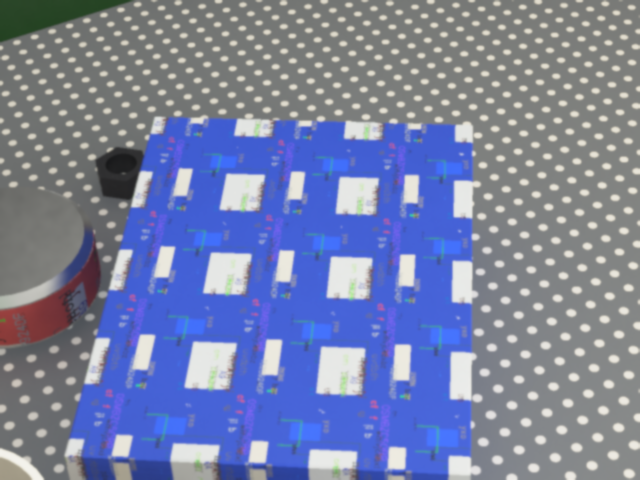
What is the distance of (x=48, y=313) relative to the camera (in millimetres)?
663

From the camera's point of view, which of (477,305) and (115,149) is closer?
(477,305)

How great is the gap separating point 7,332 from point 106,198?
11.5 cm

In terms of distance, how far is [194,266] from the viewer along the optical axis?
62.1 centimetres

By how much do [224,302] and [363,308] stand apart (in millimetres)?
59

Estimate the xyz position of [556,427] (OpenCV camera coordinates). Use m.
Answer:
(0.105, 0.083, 0.629)

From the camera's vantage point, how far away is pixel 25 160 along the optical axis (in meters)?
0.776

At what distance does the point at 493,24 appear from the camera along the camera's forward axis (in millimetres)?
854

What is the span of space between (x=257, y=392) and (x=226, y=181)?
0.131m

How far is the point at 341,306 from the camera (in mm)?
600

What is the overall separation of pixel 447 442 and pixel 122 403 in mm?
130

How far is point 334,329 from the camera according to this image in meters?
0.591

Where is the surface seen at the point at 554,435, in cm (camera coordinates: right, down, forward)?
(10.4, 8.7, 62.6)

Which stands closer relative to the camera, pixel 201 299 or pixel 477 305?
pixel 201 299

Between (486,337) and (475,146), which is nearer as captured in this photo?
(486,337)

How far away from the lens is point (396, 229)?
2.079ft

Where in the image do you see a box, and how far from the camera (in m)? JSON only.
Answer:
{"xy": [287, 307], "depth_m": 0.601}

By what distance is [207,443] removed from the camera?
1.801ft
